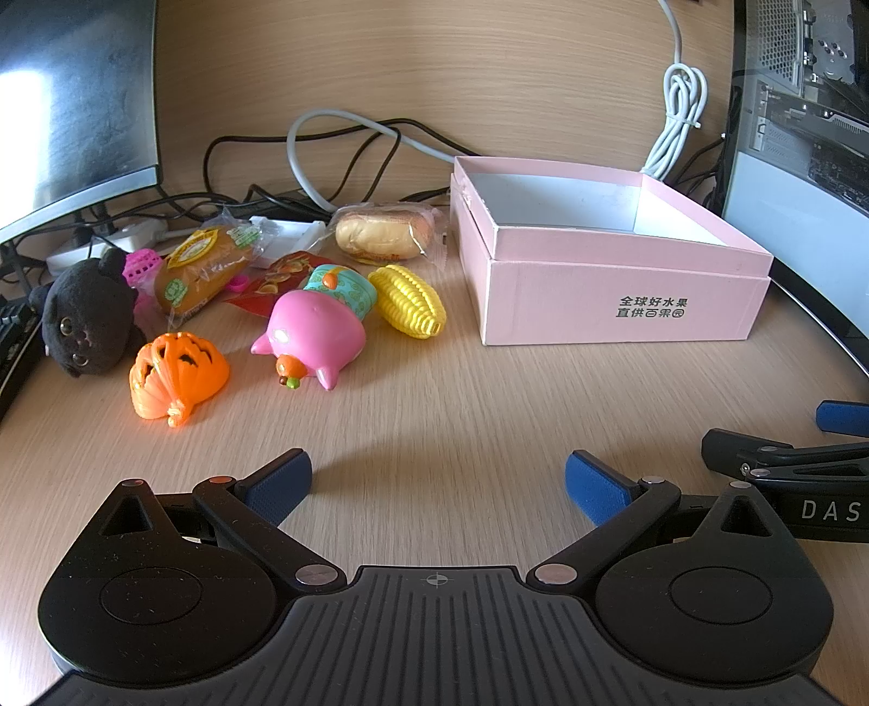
To stop the yellow corn toy at x=411, y=307 from being pushed sideways into the orange toy at x=176, y=371, which side of the yellow corn toy at x=411, y=307 should a stopper go on, left or right, as the camera sees it?
left
Which of the two gets the larger horizontal pixel coordinate, the yellow corn toy at x=411, y=307 or the orange toy at x=176, y=371?
the yellow corn toy
